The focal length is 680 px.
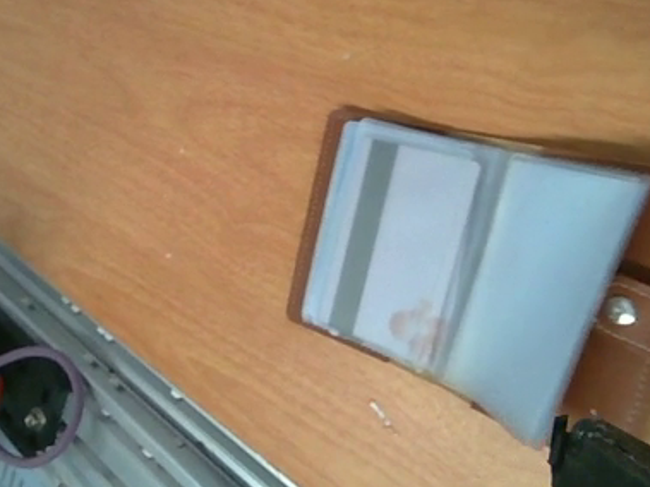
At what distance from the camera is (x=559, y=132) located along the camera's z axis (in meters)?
0.27

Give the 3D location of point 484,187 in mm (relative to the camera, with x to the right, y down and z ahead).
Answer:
(61, -22, 270)

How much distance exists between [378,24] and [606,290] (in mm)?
155

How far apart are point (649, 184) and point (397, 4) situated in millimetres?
138

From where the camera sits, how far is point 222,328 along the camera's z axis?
361mm

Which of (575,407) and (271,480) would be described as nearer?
(575,407)

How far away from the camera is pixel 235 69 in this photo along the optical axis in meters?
0.36

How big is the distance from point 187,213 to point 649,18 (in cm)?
23.7

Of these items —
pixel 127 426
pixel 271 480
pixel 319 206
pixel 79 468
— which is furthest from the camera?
pixel 79 468

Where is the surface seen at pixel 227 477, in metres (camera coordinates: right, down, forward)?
(-0.054, 0.128, 0.369)

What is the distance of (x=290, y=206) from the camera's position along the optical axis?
1.102ft

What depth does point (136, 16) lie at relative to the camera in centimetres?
40.2

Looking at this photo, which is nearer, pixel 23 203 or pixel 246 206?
pixel 246 206

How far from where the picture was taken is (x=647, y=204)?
23.4 centimetres

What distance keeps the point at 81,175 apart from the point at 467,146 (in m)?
0.27

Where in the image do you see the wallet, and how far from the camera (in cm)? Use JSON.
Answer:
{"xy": [489, 280], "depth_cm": 26.9}

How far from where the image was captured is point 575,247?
237 mm

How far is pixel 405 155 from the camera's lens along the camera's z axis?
28.7 centimetres
